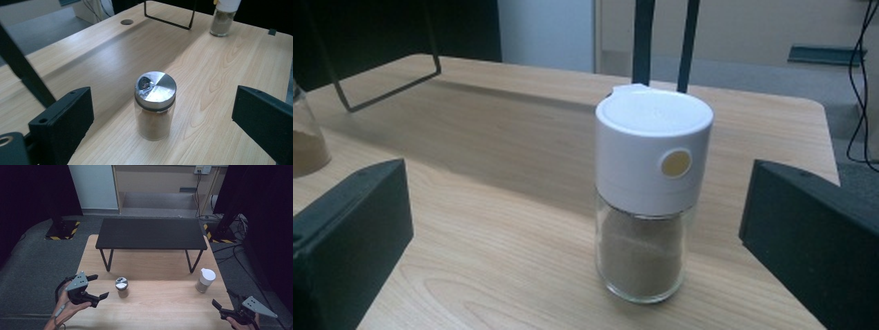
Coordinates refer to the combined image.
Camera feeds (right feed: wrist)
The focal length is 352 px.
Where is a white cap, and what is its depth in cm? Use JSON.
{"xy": [649, 203], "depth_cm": 22.1}
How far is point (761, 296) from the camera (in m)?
0.28
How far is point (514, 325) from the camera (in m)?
0.28
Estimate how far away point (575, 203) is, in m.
0.40
